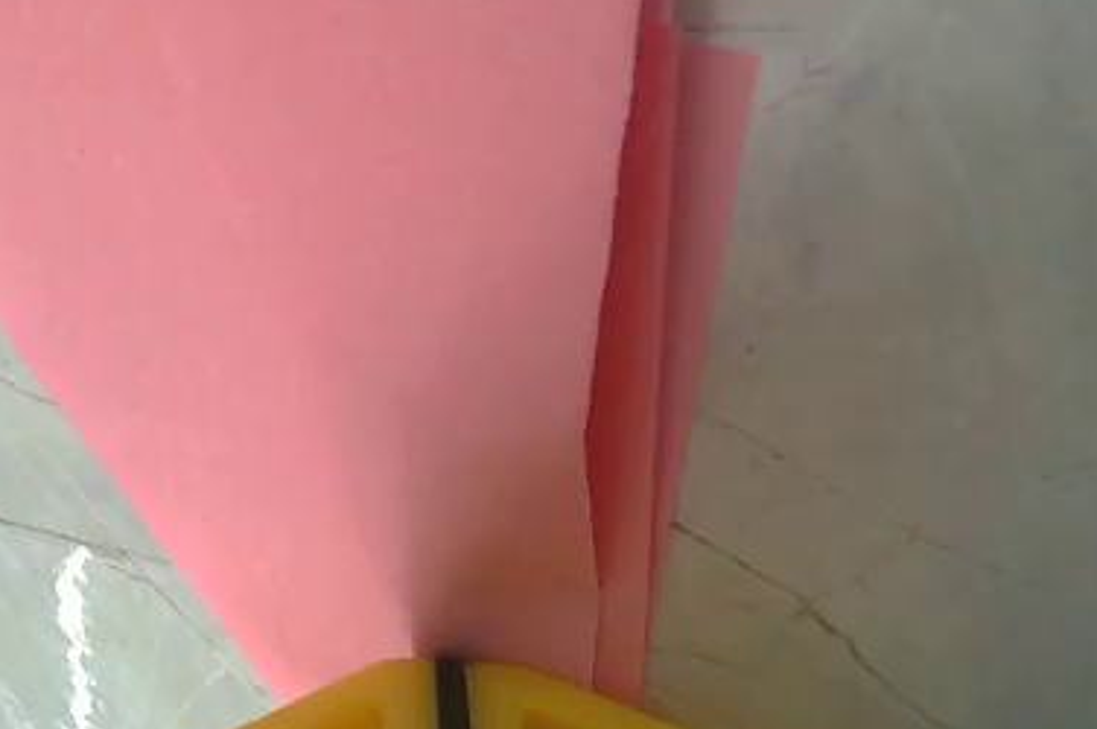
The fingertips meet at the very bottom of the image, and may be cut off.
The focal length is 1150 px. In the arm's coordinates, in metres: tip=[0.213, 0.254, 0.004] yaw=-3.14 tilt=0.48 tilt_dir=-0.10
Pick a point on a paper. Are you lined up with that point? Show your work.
Paper: at (287, 115)
Going straight down, the gripper lands at: (468, 716)
Error right in the image ≈ -0.013 m
Error up in the image ≈ 0.049 m
Image right, in the arm's axes = (cos(yaw), sin(yaw)) = (cos(-3.14), sin(-3.14)) = (-1.000, -0.002)
Image up, in the arm's axes = (-sin(yaw), cos(yaw)) = (0.002, -1.000)
Move = error right * image right + error up * image up = -0.013 * (-1.000, -0.002) + 0.049 * (0.002, -1.000) = (0.013, -0.049) m
New position = tip + move = (0.213, 0.254) + (0.013, -0.049) = (0.226, 0.205) m
Distance to move = sqrt(0.013^2 + (-0.049)^2) = 0.051 m
Lined up (within 0.02 m)? 0.051 >= 0.02, so no
